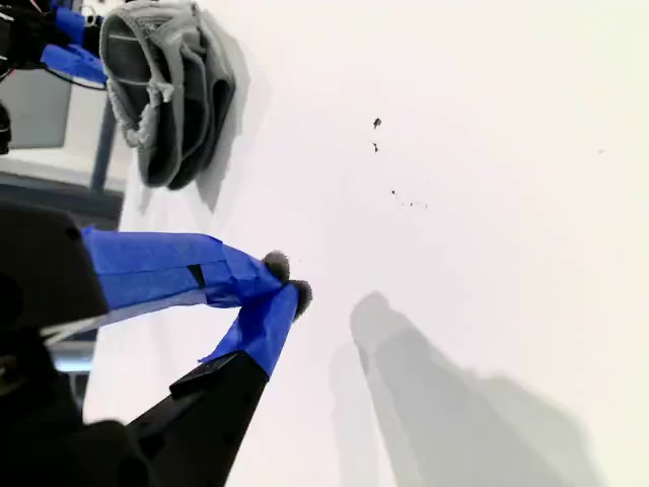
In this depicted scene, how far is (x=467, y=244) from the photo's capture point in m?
0.122

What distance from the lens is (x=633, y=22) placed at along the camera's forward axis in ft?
0.298

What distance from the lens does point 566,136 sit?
0.336 ft

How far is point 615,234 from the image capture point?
0.092 meters

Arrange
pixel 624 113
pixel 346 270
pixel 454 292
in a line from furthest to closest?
pixel 346 270, pixel 454 292, pixel 624 113

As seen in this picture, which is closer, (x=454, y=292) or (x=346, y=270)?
(x=454, y=292)

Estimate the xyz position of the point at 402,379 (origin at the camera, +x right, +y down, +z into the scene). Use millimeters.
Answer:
(22, 41, 136)

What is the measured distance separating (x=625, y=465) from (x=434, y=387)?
0.158ft

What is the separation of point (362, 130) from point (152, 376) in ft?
0.970

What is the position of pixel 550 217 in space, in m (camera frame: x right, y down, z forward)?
(0.050, -0.006, 0.104)

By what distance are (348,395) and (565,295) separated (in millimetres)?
83

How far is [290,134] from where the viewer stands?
0.696ft

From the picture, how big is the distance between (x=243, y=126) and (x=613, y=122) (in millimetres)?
207

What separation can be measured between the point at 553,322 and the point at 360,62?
11.7 centimetres

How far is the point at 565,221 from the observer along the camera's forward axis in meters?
0.101

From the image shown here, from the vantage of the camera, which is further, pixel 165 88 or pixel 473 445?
pixel 165 88

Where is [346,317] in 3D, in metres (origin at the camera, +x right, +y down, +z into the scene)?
(0.006, 0.026, 0.162)

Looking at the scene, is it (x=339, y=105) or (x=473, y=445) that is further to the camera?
(x=339, y=105)

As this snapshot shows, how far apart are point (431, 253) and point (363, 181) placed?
0.043m

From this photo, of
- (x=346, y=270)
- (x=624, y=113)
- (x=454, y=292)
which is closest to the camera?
(x=624, y=113)

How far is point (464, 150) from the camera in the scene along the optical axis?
0.126 metres

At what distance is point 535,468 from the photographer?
0.327ft

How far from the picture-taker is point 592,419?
0.092 m
